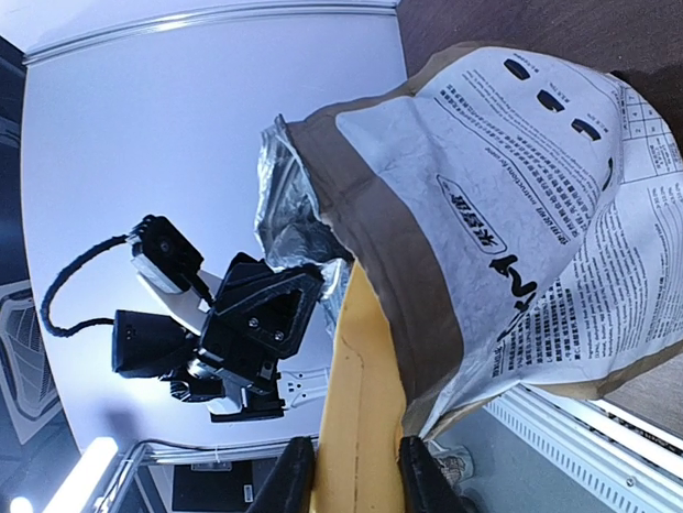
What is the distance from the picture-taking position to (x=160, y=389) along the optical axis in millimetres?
749

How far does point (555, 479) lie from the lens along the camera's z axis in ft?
1.267

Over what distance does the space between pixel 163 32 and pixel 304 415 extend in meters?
0.950

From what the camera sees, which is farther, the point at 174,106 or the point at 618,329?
the point at 174,106

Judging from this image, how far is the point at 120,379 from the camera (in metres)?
0.728

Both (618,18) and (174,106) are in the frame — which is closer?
(618,18)

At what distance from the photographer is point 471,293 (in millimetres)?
133

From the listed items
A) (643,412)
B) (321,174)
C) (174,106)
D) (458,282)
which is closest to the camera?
(458,282)

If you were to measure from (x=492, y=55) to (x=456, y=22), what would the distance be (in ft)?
1.414

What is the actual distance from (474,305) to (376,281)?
0.040 metres

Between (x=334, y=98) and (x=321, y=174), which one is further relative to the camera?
(x=334, y=98)

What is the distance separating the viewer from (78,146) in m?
0.670

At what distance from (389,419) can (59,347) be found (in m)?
0.922

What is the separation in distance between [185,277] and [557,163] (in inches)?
9.33

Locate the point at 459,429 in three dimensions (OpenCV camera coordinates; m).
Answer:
(0.243, 0.362, 0.695)

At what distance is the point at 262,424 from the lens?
797mm

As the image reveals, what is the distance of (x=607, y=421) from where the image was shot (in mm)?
308

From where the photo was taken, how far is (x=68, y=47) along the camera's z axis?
2.049 ft

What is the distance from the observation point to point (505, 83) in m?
0.174

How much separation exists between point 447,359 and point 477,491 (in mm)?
687

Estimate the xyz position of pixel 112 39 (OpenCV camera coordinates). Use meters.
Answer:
(-0.539, -0.505, 0.658)

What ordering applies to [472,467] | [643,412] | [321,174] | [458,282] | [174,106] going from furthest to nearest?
[174,106] > [472,467] > [643,412] > [321,174] > [458,282]

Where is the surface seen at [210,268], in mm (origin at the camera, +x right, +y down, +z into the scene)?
(-277, 25, 758)
